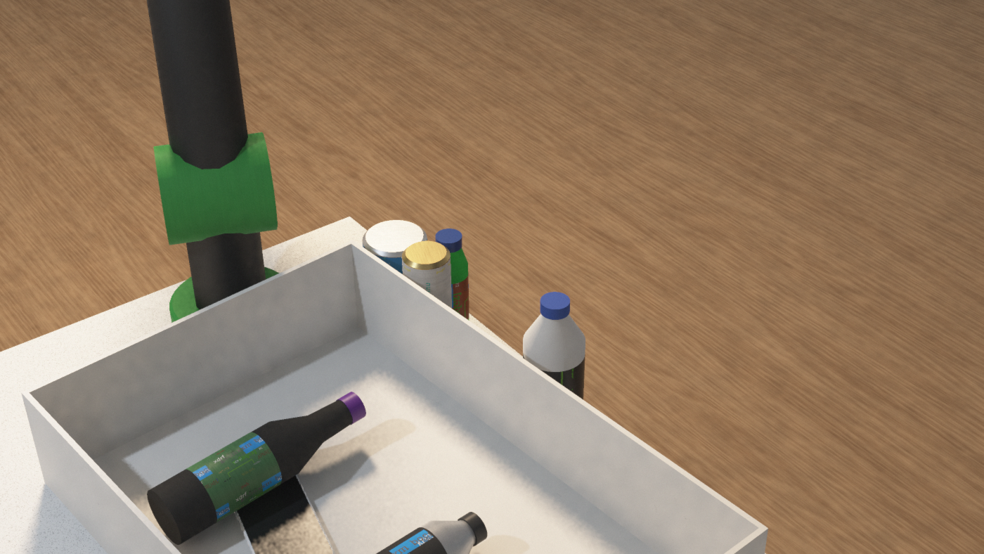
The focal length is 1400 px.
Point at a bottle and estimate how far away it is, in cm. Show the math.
Pixel: (246, 469)
Endpoints: (244, 436), (275, 487)
Span in pixels = sqrt((275 - 244)^2 + (487 - 436)^2) = 60 px
True span ≈ 5.9 cm
Depth = focal length * true span / span in pixels = 1400 * 5.9 / 60 = 137.7 cm
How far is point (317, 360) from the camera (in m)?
1.590
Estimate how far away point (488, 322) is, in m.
3.124
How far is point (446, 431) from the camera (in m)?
1.490
